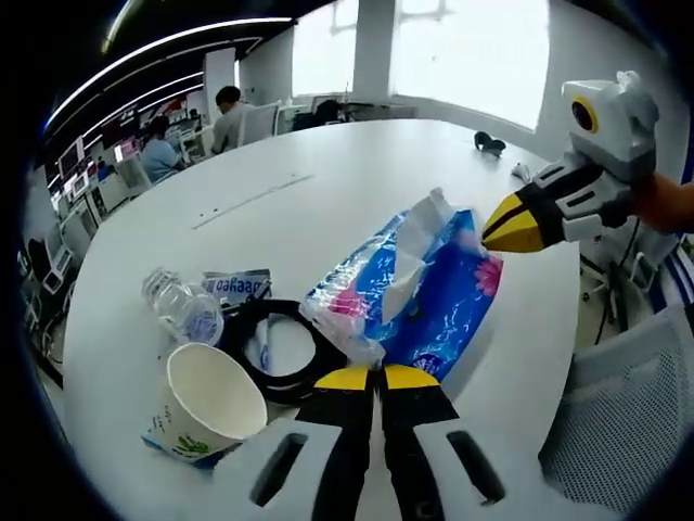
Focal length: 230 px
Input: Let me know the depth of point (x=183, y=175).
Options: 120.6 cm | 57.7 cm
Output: 57.7 cm
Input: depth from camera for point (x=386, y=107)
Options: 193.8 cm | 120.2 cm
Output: 193.8 cm
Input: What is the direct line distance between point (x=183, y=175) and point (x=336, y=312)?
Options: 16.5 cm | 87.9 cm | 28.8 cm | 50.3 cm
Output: 87.9 cm
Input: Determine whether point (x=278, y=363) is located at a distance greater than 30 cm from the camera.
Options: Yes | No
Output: No
